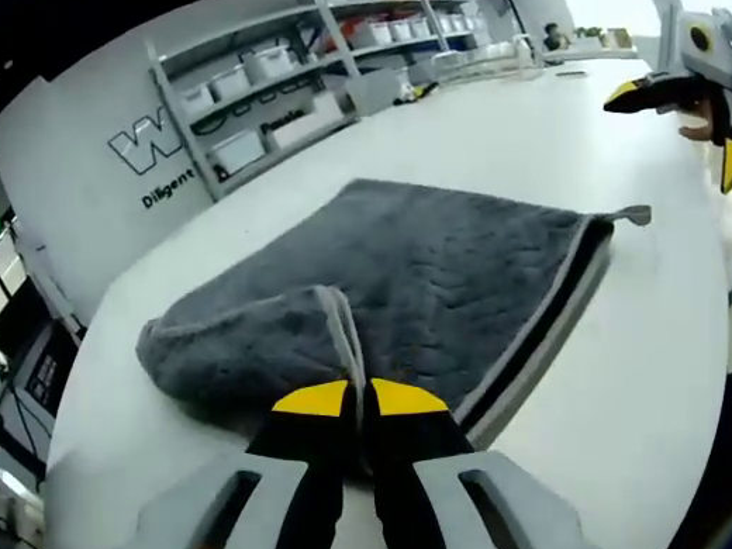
Depth estimate for the spot at (428, 148), please. -> About 19.0 inches
From the spot at (428, 148), how far is the spot at (451, 24)? -> About 154.8 inches
How far from the spot at (379, 206) is the spot at (553, 117)? -> About 15.3 inches
Estimate depth: the spot at (251, 52). -> About 84.6 inches
Please compute the straight-line distance between the spot at (582, 234) and the spot at (151, 259). -> About 38.6 inches
What's the distance from my viewpoint to the spot at (379, 206)? -> About 12.3 inches
Given the spot at (582, 234) and the spot at (451, 24), return the one closer to the camera. -> The spot at (582, 234)
